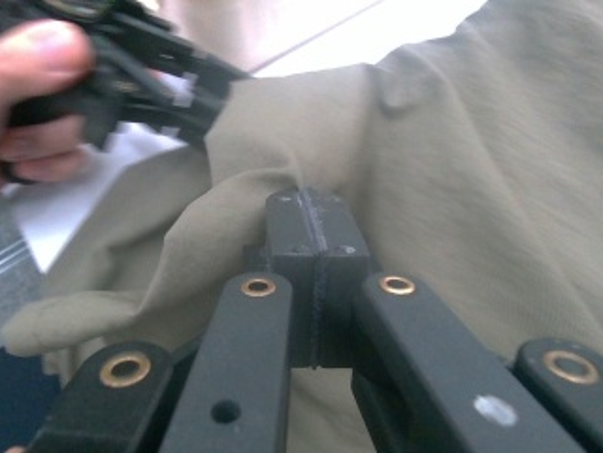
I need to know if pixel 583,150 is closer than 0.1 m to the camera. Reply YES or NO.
NO

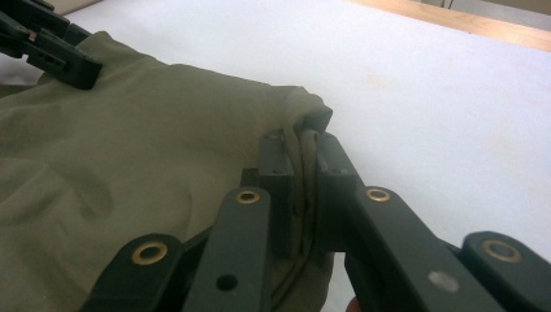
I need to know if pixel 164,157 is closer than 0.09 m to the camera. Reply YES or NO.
NO

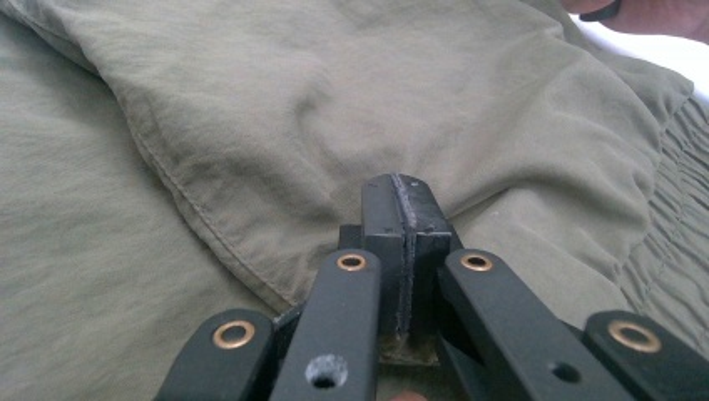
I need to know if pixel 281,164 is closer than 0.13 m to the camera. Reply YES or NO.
YES

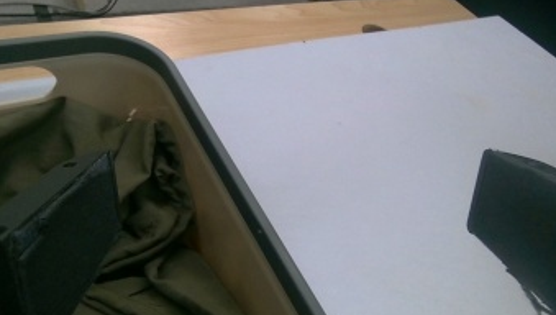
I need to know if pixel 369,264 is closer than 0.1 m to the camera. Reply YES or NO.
NO

